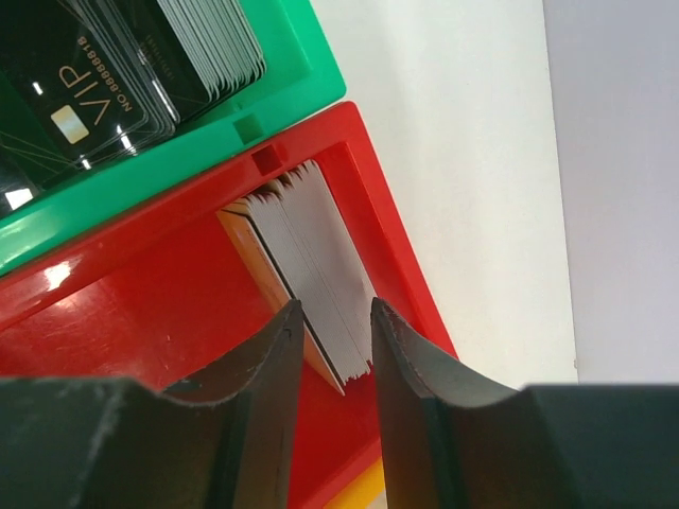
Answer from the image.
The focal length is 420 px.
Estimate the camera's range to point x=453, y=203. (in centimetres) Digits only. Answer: 25.6
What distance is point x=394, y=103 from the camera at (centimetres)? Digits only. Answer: 22.5
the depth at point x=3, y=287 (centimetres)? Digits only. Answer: 9.5
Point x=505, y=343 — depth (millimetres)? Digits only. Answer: 298
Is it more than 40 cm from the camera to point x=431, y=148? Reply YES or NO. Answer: NO
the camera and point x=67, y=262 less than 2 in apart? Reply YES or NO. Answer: NO
